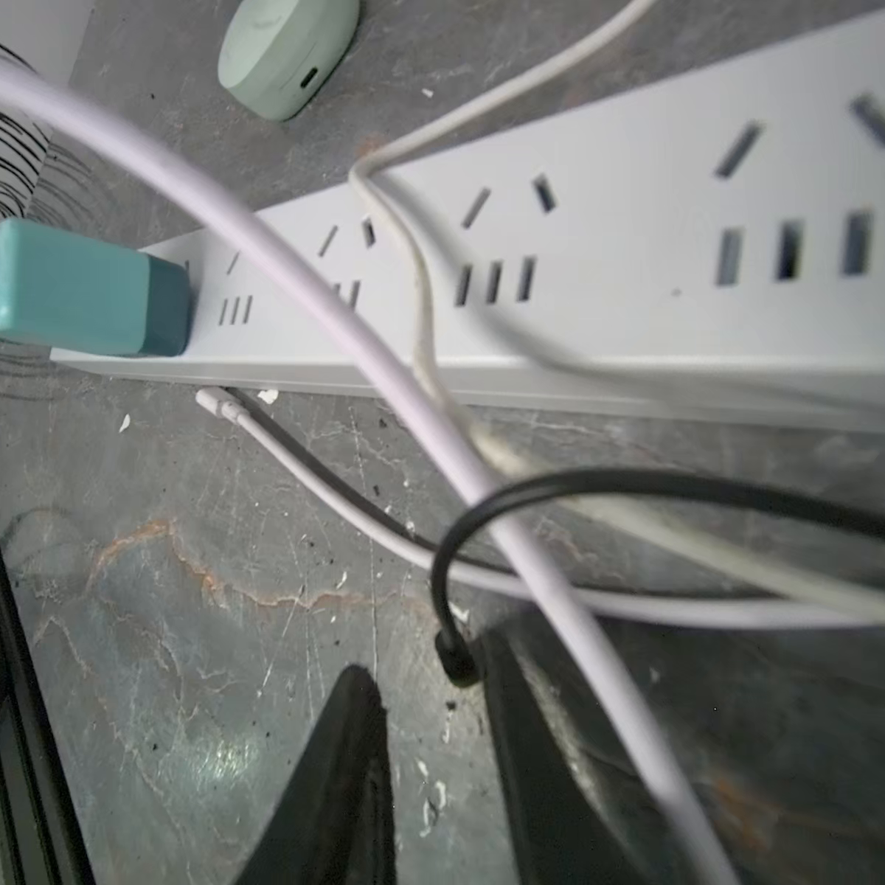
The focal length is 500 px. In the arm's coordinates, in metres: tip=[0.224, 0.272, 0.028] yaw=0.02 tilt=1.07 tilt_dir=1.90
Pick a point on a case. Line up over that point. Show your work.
Case: at (287, 53)
Going straight down, the gripper lands at: (437, 722)
Offset right in the picture ≈ -0.039 m
Offset up in the picture ≈ 0.197 m
Picture right, in the arm's axes = (cos(yaw), sin(yaw)) = (cos(0.02), sin(0.02)) = (1.000, 0.020)
Picture up, in the arm's axes = (-sin(yaw), cos(yaw)) = (-0.020, 1.000)
Move = offset right × picture right + offset up × picture up = -0.039 × (1.000, 0.020) + 0.197 × (-0.020, 1.000) = (-0.043, 0.196) m
New position = tip + move = (0.224, 0.272) + (-0.043, 0.196) = (0.181, 0.468) m
Distance to move = √((-0.043)² + 0.196²) = 0.201 m
Lined up before the move (within 0.02 m)? 0.201 ≥ 0.02, so no
